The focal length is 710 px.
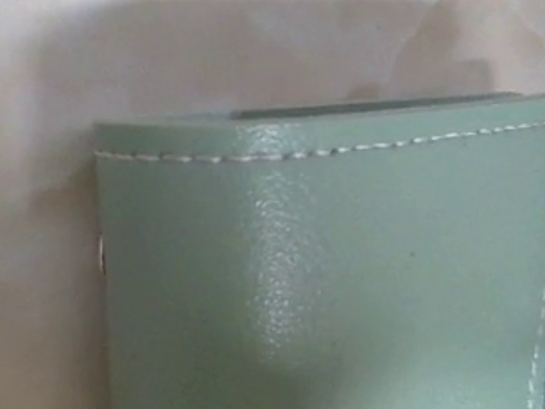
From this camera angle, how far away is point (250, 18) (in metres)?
0.096

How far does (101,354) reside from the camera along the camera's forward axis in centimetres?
8.5

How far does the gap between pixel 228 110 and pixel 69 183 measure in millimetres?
25

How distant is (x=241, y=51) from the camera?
95 millimetres

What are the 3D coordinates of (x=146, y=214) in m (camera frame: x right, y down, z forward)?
(-0.013, 0.001, 0.072)

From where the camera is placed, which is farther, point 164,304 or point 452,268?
point 452,268

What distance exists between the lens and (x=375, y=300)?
0.286 feet

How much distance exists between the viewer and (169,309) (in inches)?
2.89

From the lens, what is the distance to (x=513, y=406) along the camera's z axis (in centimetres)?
11.1

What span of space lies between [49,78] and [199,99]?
0.067 ft

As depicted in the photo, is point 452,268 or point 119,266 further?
point 452,268

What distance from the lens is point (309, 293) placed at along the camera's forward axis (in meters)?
0.080

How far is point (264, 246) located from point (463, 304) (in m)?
0.038

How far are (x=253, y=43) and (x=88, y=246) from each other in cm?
3.5

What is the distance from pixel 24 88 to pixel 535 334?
8.4cm

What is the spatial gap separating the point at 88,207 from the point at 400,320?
4.2 cm

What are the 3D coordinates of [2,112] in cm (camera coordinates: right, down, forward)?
(-2.9, -1.0, 7.5)

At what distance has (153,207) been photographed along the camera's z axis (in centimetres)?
7.2

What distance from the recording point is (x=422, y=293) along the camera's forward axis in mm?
93

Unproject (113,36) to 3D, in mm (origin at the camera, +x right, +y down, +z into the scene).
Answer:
(-18, -19, 83)
